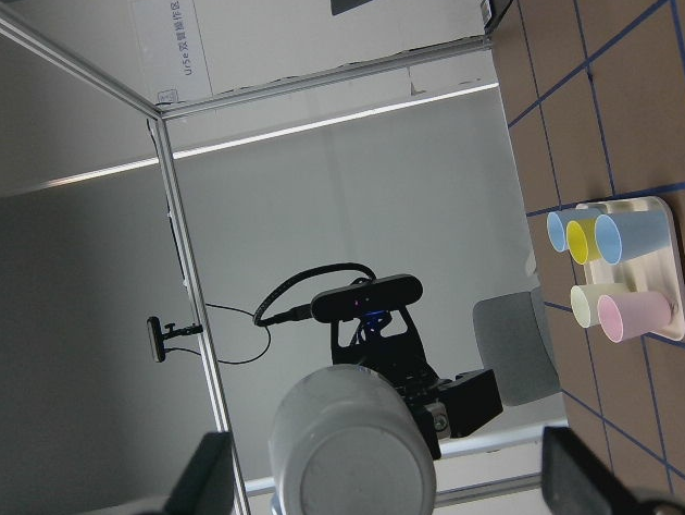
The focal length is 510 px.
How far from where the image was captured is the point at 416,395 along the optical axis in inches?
11.92

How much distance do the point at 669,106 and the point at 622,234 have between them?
0.596 ft

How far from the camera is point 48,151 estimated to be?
8.590ft

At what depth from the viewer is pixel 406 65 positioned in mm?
1355

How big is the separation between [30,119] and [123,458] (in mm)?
1818

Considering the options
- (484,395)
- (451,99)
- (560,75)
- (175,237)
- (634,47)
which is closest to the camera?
(484,395)

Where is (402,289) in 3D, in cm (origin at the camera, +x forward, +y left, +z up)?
(40.7, -4.9, -2.5)

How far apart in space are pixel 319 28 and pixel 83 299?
5.994 feet

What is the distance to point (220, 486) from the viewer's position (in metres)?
0.131

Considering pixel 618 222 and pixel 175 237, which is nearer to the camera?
pixel 618 222

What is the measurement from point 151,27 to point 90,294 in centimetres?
139.6

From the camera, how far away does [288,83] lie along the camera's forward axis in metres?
1.352

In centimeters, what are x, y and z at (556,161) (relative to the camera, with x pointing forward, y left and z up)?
(108.4, -46.0, 20.6)

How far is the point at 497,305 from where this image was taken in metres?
2.077

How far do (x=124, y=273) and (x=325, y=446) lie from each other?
8.595 ft

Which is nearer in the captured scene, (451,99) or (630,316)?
(630,316)

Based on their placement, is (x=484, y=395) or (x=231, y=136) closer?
(x=484, y=395)

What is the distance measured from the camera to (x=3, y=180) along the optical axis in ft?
8.658

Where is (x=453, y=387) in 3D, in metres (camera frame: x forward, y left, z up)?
(0.301, -0.066, -0.077)

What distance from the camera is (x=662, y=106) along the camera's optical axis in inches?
27.24

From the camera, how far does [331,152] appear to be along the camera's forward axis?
254.6 cm

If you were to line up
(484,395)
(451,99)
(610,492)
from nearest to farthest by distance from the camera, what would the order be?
(610,492), (484,395), (451,99)

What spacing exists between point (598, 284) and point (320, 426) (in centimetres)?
80.7
